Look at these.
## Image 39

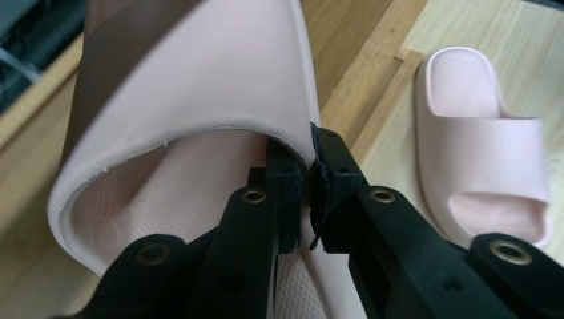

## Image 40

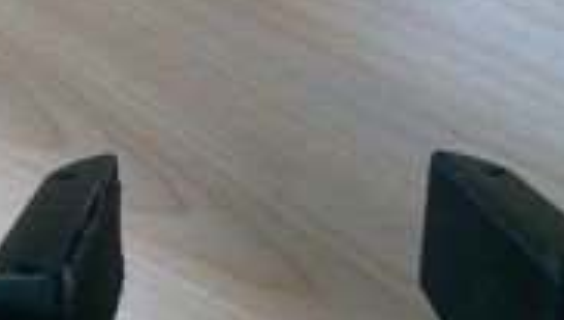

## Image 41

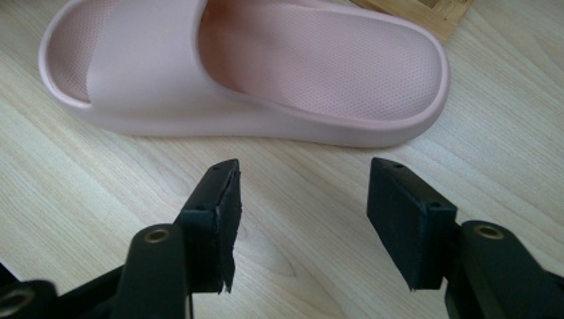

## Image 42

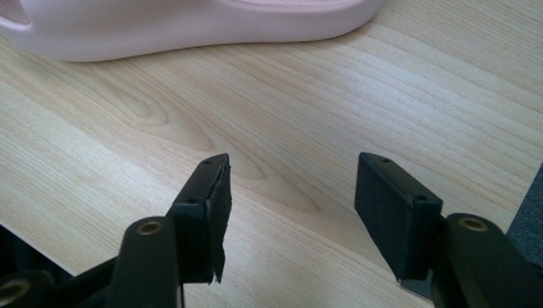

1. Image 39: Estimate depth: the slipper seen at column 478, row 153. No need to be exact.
28 cm
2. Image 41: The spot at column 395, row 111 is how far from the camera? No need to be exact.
17 cm
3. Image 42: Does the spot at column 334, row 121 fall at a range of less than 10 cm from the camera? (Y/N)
N
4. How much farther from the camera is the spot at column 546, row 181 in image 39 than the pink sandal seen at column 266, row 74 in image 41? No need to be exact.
8 cm
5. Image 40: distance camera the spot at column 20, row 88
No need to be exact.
19 cm
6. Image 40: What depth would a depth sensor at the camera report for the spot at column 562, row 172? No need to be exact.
18 cm
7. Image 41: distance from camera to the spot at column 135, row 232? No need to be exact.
20 cm
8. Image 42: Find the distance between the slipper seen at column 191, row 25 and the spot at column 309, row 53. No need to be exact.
8 cm
